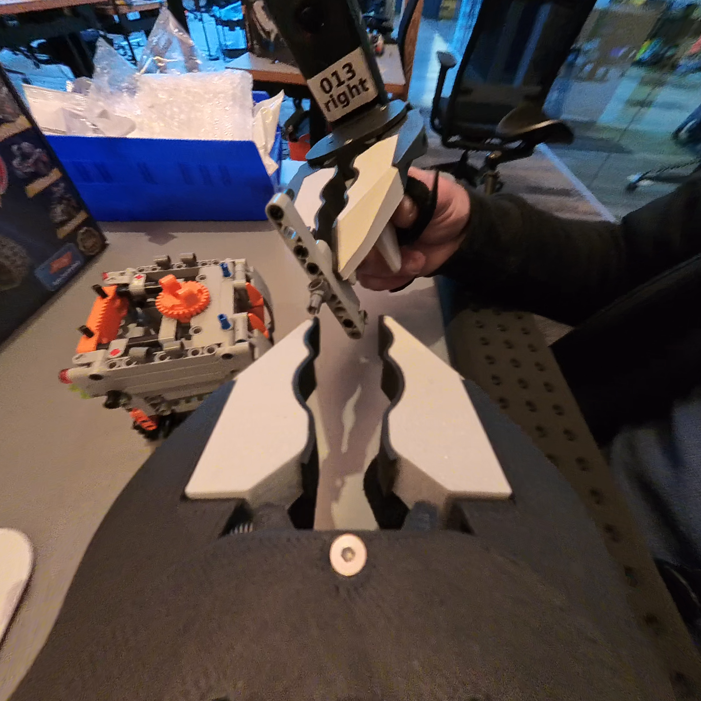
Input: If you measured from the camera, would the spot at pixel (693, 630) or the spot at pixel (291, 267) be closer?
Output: spot at pixel (693, 630)
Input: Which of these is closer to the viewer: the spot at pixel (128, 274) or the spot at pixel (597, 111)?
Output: spot at pixel (128, 274)
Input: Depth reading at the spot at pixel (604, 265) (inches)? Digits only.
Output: 11.2
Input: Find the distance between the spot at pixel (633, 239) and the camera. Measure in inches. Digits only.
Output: 11.1
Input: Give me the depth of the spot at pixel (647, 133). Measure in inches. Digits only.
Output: 120.1
